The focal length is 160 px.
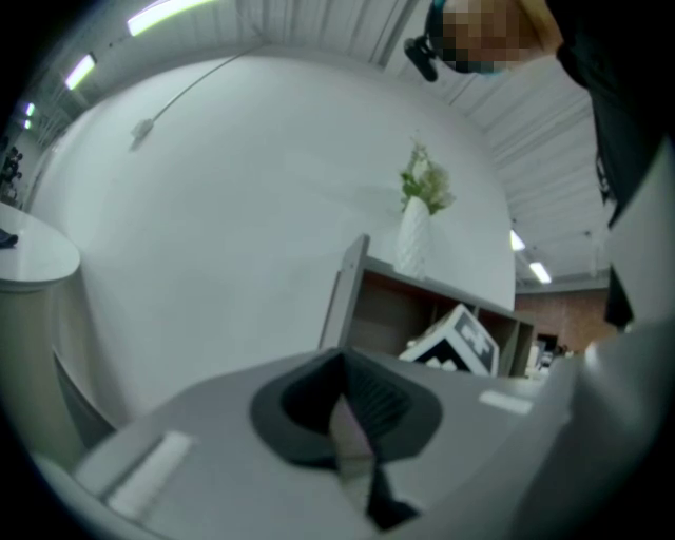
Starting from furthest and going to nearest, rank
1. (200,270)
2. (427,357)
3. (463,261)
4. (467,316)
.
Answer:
(463,261), (200,270), (467,316), (427,357)

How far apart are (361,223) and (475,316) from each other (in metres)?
0.364

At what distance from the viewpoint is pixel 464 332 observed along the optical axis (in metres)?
0.103

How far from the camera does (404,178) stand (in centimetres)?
36.1

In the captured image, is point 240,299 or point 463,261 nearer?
point 240,299

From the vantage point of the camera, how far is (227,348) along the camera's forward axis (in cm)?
29.6

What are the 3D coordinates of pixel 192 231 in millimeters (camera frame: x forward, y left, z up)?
(305, 362, 95)

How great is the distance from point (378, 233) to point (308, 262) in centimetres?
19.9

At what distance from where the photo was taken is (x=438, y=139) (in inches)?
22.71

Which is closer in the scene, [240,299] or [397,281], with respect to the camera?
[397,281]

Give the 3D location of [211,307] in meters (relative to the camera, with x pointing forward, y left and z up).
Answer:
(0.300, 0.290, -0.086)

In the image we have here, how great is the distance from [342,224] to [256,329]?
32.3 centimetres

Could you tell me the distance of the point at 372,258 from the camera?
37.0 centimetres

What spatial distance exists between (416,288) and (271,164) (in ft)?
1.560

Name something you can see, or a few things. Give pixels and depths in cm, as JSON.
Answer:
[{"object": "shelf", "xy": [422, 317], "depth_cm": 41.2}]

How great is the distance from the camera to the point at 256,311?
0.323 meters

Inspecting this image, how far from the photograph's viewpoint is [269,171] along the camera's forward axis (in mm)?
368

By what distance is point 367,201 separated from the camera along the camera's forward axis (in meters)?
0.421
